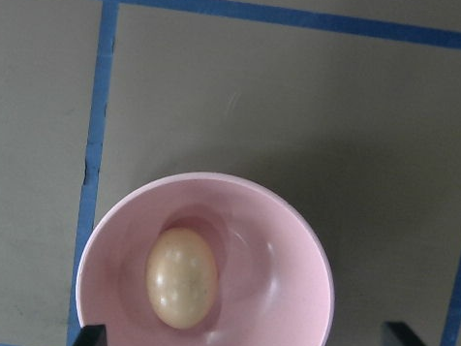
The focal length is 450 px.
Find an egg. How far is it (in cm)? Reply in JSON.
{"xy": [180, 270], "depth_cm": 25.5}
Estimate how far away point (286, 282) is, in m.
0.27
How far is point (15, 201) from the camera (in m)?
0.29
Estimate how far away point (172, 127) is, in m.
0.28
